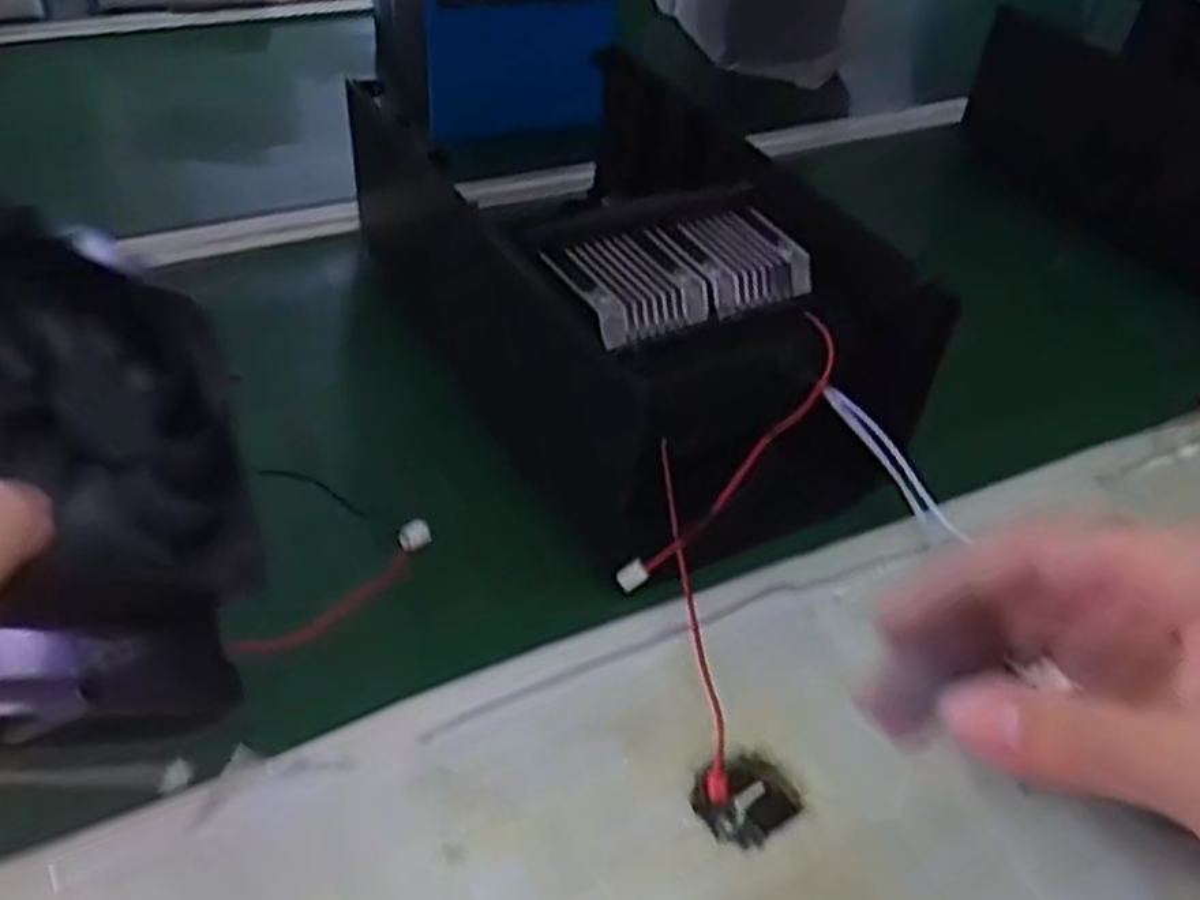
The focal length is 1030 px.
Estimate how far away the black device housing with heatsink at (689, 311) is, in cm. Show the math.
Edge pixels: (347, 92), (882, 484)
Real size ≈ 39.6 cm
Apparent size = √((882 - 347)² + (484 - 92)²) = 663 px
Distance from the camera = focal length · real size / apparent size = 1030 · 39.6 / 663 = 61.5 cm
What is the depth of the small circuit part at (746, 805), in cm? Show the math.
Edge pixels: (704, 764), (766, 839)
Real size ≈ 4.0 cm
Apparent size = √((766 - 704)² + (839 - 764)²) = 97 px
Distance from the camera = focal length · real size / apparent size = 1030 · 4.0 / 97 = 42.5 cm
